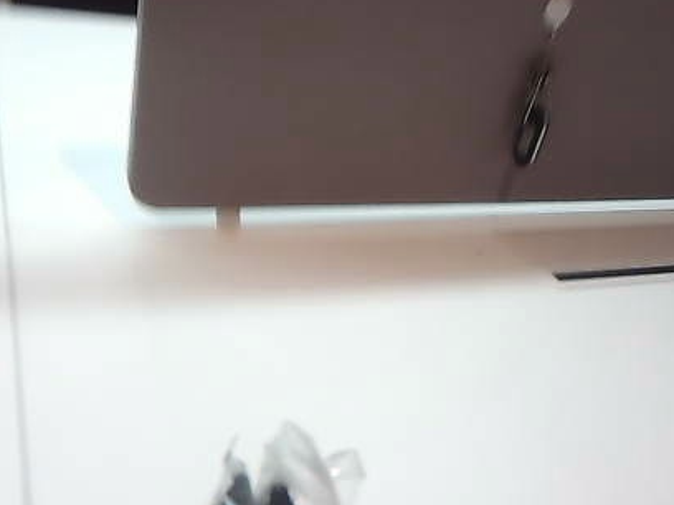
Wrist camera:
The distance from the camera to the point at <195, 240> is 706mm.
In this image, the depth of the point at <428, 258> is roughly 766mm.
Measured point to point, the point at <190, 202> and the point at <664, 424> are 447mm apart.
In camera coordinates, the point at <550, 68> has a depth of 782mm.
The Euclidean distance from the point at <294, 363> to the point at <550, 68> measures 429mm.
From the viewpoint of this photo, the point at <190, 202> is 703mm away.
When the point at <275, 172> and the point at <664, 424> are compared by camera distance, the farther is the point at <275, 172>.
